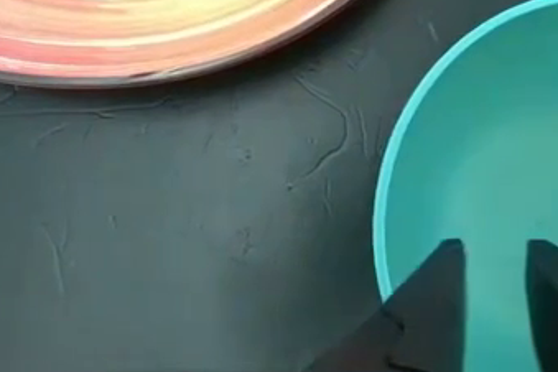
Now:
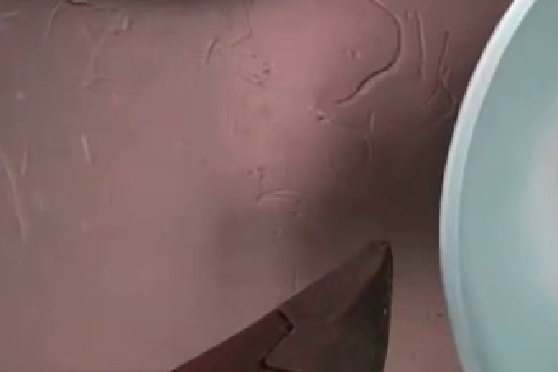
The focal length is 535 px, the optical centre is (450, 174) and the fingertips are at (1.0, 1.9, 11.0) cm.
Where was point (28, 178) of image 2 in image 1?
[66, 248]
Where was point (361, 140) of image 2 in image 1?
[321, 202]
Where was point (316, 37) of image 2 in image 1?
[284, 129]
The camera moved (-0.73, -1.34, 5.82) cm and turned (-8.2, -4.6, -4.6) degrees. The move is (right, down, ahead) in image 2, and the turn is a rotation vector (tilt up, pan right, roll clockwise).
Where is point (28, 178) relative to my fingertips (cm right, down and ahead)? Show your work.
Match in image 1: (66, 248)
Lens distortion: small
With the camera's turn undone = (66, 248) rotated by (8.2, 4.6, 4.6) degrees = (128, 142)
Parallax in x = 128 - 28 = 100 px
Pixels from centre = 128 - 450 = -322 px
Depth = (focal length · move right - pixels from centre · move ahead) / parallax = (535 · (-0.73) - (-322) · 5.82) / 100 = (-390.55 - (-1874.04)) / 100 = 1483.49 / 100 = 14.8 cm
Right of the camera = (x - centre x) · depth / focal length = (28 - 450) · 14.8 / 535 = -11.7 cm
Down from the camera = (y - centre y) · depth / focal length = (178 - 174) · 14.8 / 535 = 0.1 cm
Offset = (right, down, depth) - fingertips = (-11.7, 0.1, 14.8) - (1.0, 1.9, 11.0) = (-12.7, -1.8, 3.8) cm
Between the fingers? no
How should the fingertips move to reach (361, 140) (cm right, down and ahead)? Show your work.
Match in image 1: (321, 202)
Lens distortion: small
With the camera's turn undone = (321, 202) rotated by (8.2, 4.6, 4.6) degrees = (367, 117)
Parallax in y = 117 - 140 = -23 px
Pixels from centre = 117 - 174 = -57 px
Depth = (focal length · move down - pixels from centre · move ahead) / parallax = (535 · (-1.34) - (-57) · 5.82) / (-23) = (-716.9 - (-331.74)) / (-23) = -385.16 / (-23) = 16.7 cm
Right of the camera = (x - centre x) · depth / focal length = (361 - 450) · 16.7 / 535 = -2.8 cm
Down from the camera = (y - centre y) · depth / focal length = (140 - 174) · 16.7 / 535 = -1.1 cm
Offset = (right, down, depth) - fingertips = (-2.8, -1.1, 16.7) - (1.0, 1.9, 11.0) = (-3.8, -3.0, 5.7) cm
Between the fingers? no
